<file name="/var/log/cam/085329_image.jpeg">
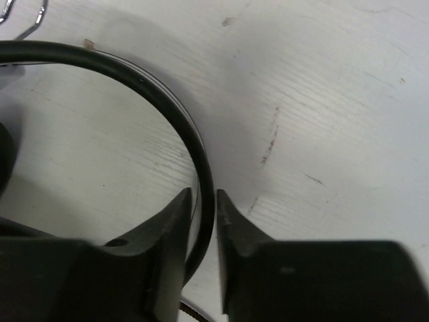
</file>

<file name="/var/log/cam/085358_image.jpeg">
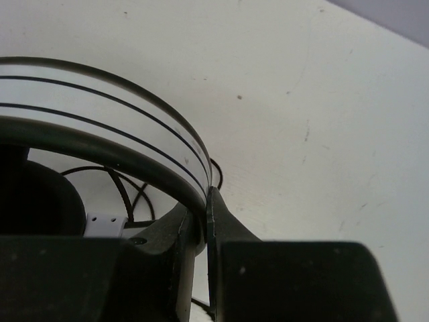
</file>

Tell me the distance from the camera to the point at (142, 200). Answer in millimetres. About 339 millimeters.
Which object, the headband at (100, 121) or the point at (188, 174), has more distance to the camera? The point at (188, 174) is more distant.
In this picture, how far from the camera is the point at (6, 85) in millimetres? Around 74 millimeters.
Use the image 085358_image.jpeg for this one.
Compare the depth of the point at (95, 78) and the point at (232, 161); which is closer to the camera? The closer one is the point at (95, 78).
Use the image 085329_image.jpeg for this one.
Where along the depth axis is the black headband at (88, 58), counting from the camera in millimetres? It's 120 millimeters away.
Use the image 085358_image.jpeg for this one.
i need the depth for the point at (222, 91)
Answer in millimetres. That's 374 millimeters.
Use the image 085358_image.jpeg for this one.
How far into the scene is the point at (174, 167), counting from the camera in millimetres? The camera is 94 millimeters from the point at (174, 167).
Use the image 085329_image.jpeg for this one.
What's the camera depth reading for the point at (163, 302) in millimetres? The camera is 73 millimeters from the point at (163, 302).
